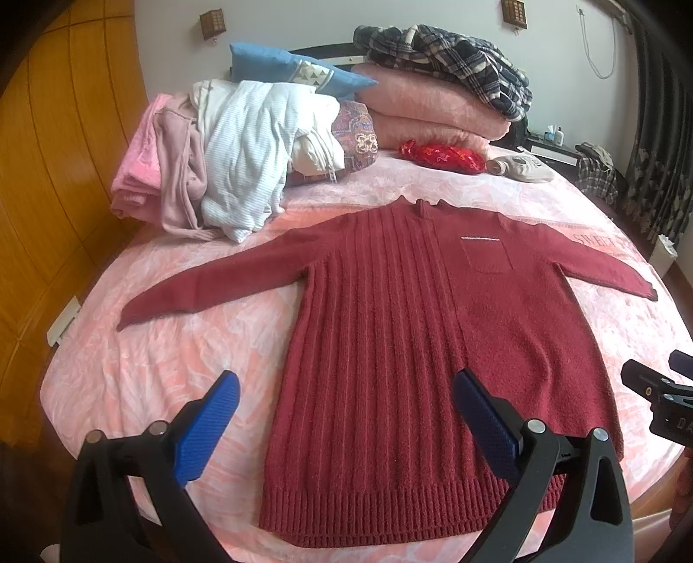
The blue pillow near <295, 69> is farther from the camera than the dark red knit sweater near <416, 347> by 7.6 inches.
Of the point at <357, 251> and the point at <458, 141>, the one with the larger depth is the point at <458, 141>.
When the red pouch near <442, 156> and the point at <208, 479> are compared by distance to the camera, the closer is the point at <208, 479>.
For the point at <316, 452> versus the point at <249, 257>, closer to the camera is the point at <316, 452>.
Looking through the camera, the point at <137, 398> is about 11.5 inches away.
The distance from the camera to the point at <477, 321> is 13.5 inches.
